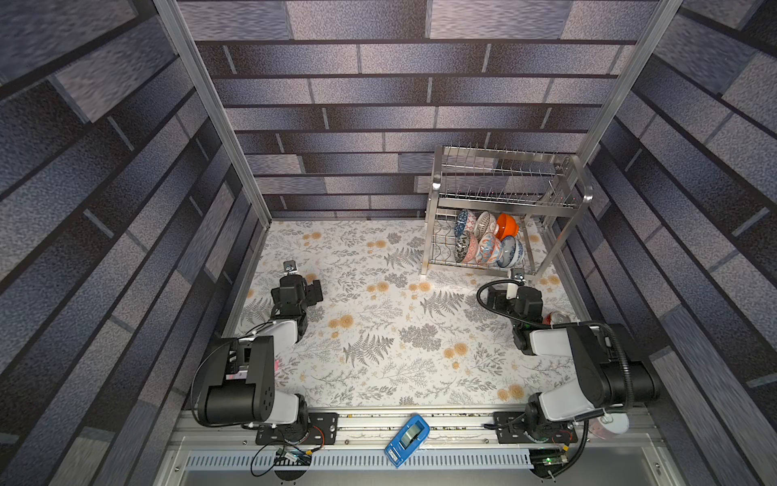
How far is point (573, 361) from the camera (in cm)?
51.4
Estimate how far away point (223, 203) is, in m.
0.965
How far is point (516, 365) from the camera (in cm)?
86.2
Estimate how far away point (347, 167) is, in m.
1.089
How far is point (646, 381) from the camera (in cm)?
45.1
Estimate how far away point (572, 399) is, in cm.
55.7
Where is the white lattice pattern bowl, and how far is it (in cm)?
(482, 222), 115.8 cm
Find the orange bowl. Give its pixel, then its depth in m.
(507, 226), 1.061 m
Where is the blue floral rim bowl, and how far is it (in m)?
(510, 252), 1.063 m
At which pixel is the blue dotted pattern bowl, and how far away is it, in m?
(462, 218), 1.161 m
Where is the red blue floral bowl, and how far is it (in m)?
(489, 248), 1.076 m
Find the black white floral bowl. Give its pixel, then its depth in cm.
(461, 242), 109.4 cm
